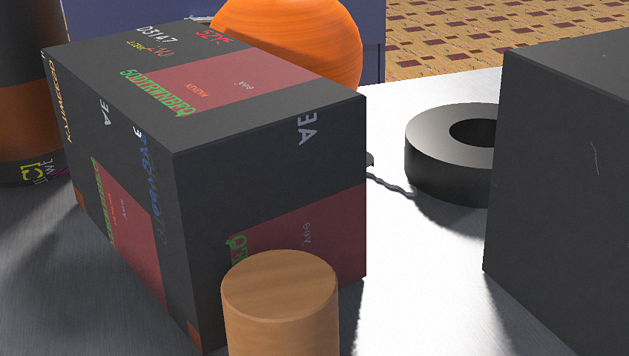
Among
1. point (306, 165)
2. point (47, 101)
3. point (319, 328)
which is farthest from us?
point (47, 101)

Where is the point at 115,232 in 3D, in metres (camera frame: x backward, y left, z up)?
(-0.254, 0.076, -0.021)

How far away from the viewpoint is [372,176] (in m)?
0.306

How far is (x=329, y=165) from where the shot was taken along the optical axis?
209 millimetres

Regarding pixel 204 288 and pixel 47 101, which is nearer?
pixel 204 288

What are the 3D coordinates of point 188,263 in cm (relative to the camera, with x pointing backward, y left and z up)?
(-19.1, 3.6, -2.5)

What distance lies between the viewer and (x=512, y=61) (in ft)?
0.653

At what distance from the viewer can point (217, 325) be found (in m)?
0.206

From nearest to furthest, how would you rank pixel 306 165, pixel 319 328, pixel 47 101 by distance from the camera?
pixel 319 328 < pixel 306 165 < pixel 47 101

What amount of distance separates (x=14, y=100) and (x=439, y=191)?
18.9 centimetres

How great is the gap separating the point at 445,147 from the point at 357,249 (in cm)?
8.1

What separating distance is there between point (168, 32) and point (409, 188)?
123 mm

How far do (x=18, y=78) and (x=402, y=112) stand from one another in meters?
0.198

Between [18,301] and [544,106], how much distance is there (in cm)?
18.9

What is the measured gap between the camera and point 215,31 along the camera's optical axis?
10.82 inches

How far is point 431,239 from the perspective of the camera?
26.0 centimetres

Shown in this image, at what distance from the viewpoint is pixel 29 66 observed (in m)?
0.286

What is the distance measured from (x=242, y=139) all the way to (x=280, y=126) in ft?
0.042

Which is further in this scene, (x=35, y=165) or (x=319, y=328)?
(x=35, y=165)

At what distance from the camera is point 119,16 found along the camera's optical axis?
1333mm

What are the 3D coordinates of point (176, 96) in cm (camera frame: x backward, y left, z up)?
(-21.1, 4.4, 2.6)

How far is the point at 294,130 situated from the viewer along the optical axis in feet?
0.640

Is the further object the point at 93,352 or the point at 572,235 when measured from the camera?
the point at 93,352
